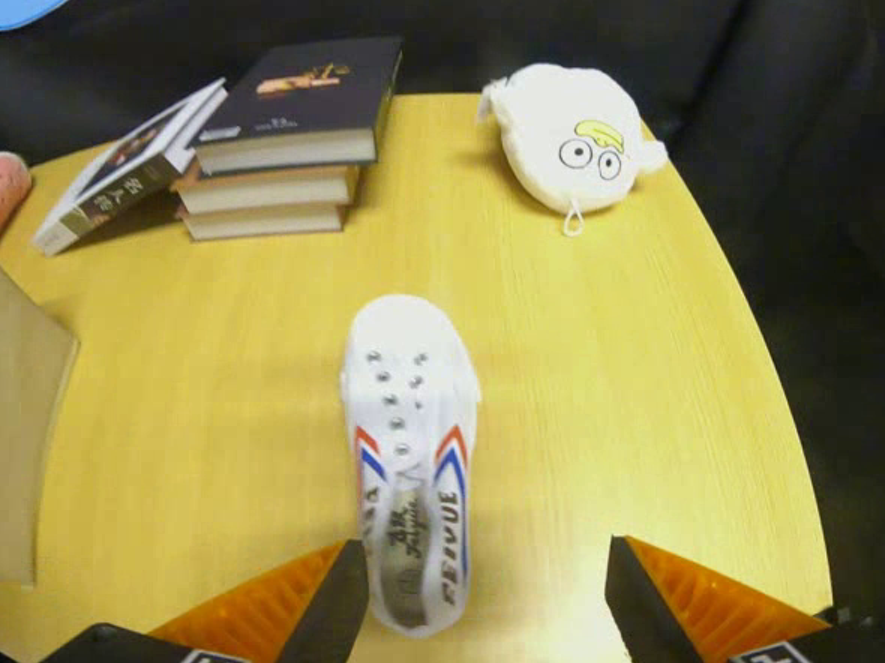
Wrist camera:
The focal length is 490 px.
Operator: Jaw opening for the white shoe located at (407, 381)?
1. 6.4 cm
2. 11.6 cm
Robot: 1
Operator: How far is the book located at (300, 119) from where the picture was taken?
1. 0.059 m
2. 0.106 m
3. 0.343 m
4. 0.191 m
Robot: 3
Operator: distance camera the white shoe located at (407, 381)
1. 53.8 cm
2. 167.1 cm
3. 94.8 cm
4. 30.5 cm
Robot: 4
